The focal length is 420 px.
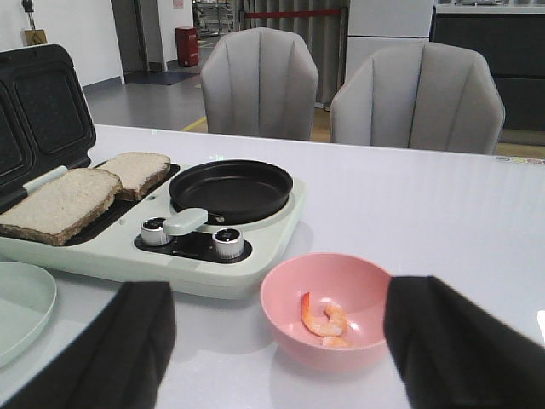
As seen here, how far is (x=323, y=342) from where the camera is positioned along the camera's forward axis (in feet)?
1.26

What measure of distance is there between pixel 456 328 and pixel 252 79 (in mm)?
1828

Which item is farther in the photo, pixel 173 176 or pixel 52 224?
pixel 173 176

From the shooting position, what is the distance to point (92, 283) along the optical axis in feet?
1.61

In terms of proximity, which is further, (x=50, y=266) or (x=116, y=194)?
(x=116, y=194)

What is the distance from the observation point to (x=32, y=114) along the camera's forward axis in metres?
0.59

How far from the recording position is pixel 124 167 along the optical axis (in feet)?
2.04

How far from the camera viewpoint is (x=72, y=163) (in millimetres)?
647

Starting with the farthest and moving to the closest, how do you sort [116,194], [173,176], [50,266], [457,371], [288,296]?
[173,176] → [116,194] → [50,266] → [288,296] → [457,371]

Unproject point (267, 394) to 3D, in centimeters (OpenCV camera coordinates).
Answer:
(-0.2, 16.9, 35.5)

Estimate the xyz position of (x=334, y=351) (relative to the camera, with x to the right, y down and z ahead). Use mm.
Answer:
(49, 119, 321)

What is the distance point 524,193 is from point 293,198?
414mm

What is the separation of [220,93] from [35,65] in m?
1.22

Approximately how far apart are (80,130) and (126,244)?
298 millimetres

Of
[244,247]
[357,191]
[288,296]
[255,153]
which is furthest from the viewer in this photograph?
[255,153]

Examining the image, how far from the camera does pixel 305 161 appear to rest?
2.746 ft

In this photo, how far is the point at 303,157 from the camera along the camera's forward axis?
0.86 metres

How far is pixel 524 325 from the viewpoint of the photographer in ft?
1.40

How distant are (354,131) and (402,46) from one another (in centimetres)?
30.5

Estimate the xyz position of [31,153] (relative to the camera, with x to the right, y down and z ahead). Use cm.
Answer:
(-32.9, -5.6, 58.5)

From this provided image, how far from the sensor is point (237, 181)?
0.61 m

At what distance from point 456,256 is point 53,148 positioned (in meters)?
0.58

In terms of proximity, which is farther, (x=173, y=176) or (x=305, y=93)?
(x=305, y=93)
